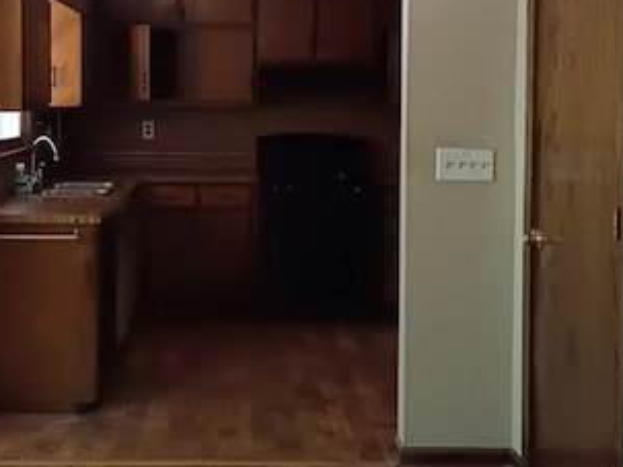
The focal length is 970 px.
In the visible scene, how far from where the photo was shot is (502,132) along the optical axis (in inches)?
143

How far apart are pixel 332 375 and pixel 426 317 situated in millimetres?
1421

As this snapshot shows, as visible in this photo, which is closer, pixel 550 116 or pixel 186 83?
pixel 550 116

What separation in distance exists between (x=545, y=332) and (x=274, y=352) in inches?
90.8

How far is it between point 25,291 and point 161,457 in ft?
3.07

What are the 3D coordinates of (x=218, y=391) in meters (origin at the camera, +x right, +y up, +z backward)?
(-0.45, -0.76, -4.71)

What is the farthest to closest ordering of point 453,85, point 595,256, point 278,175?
point 278,175 → point 453,85 → point 595,256

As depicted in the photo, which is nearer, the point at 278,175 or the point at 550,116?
the point at 550,116

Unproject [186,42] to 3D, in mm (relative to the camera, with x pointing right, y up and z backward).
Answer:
(-838, 1276, -6336)

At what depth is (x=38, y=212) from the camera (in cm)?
410

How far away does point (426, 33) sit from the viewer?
11.7 feet

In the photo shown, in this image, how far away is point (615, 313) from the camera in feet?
9.14

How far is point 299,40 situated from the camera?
633 centimetres

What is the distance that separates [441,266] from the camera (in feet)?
12.1

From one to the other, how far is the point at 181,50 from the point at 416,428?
136 inches

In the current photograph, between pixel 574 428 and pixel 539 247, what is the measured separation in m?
0.63

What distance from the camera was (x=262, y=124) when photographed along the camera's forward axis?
22.2 feet

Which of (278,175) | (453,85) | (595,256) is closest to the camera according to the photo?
(595,256)

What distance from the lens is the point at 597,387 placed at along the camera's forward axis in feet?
9.70

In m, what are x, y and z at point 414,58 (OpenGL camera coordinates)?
(0.38, 0.65, -3.57)

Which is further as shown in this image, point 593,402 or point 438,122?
point 438,122

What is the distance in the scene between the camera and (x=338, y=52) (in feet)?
20.8

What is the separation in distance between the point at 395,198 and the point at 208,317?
1423mm
